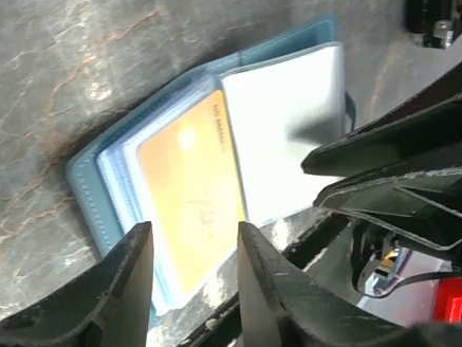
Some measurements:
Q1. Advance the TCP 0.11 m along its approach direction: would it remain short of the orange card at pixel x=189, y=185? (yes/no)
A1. No

